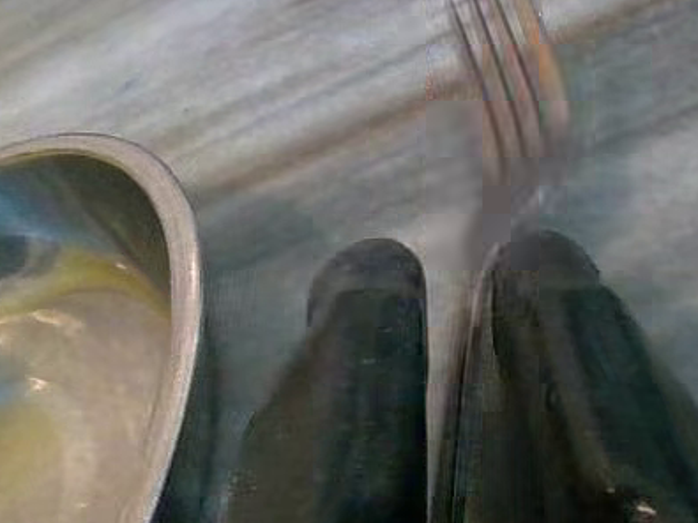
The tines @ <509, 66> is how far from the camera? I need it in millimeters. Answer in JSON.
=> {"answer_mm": 143}
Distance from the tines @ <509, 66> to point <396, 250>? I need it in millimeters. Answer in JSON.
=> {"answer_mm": 61}
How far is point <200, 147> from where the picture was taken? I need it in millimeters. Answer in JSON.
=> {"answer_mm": 186}
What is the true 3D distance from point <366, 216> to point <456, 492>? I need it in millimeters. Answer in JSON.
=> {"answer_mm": 60}
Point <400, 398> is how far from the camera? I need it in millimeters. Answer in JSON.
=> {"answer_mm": 69}
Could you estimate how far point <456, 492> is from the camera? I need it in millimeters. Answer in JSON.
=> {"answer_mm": 94}
